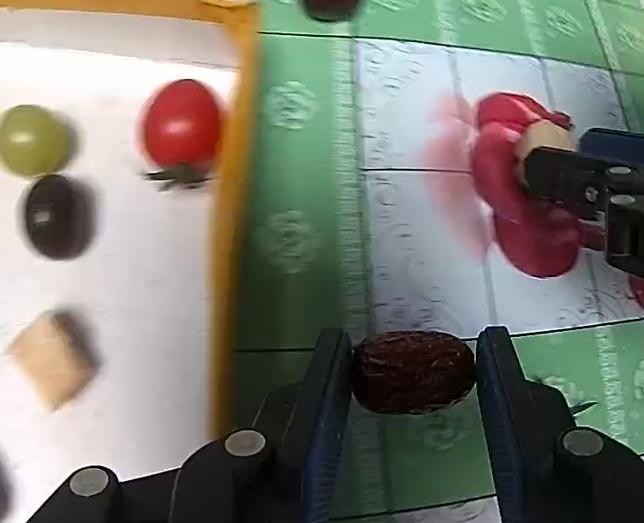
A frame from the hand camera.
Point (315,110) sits 0.208 metres from the camera.
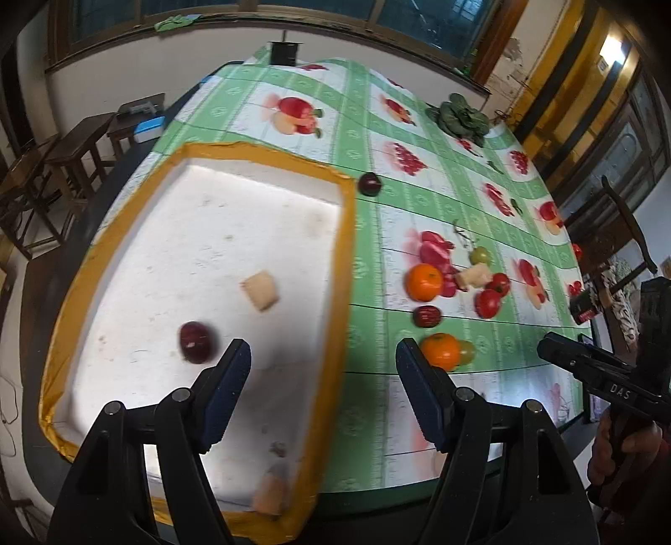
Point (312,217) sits 0.255 metres from the camera.
